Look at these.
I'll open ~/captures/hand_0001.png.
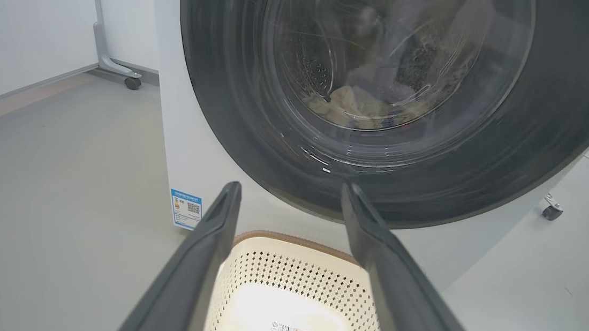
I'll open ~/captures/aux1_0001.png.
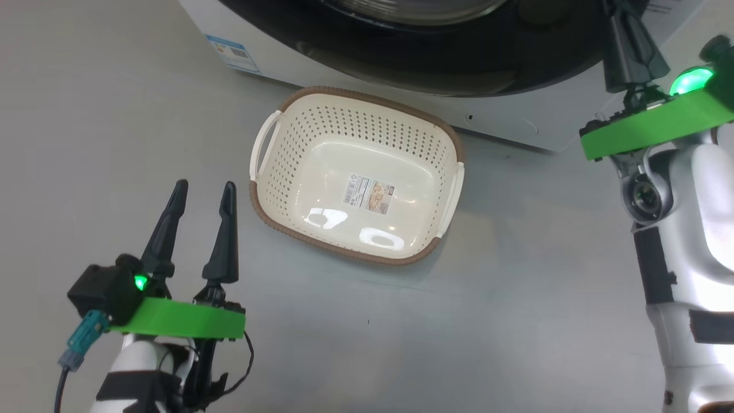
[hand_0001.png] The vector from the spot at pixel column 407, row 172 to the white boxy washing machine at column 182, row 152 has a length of 372 millimetres.
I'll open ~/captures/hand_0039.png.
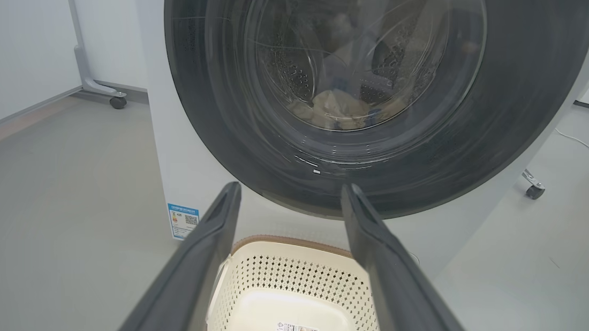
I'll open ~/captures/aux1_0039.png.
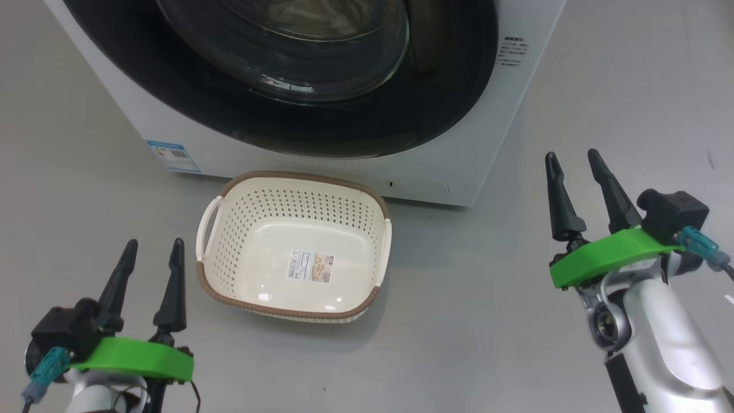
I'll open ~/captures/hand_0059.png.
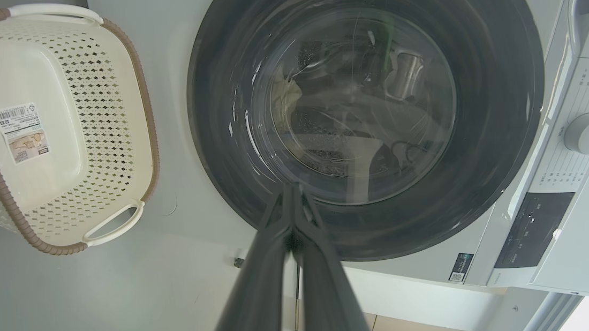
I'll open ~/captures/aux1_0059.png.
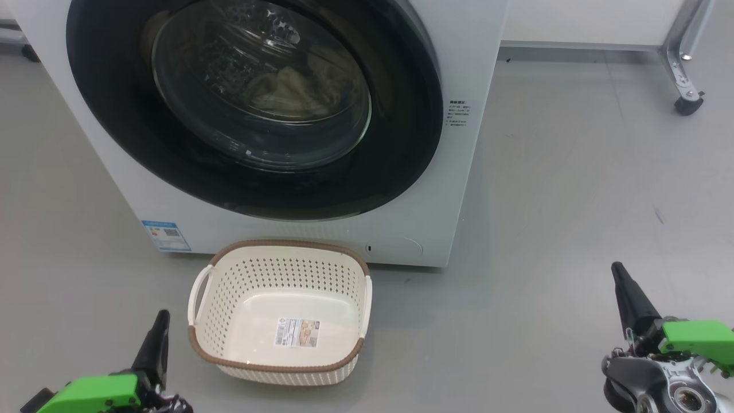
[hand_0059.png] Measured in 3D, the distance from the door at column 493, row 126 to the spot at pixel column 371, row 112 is 162 millimetres.
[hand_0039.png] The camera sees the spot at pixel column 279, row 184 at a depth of 424 millimetres.
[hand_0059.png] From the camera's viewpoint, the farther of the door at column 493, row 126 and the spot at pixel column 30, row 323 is the spot at pixel column 30, row 323.
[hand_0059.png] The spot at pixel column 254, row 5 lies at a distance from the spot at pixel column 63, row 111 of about 372 millimetres.
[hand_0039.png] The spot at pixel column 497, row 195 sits 424 millimetres from the camera.
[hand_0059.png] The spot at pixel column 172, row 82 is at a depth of 439 millimetres.
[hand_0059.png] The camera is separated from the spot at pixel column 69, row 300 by 481 millimetres.
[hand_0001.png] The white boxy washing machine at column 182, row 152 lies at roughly 460 millimetres from the camera.
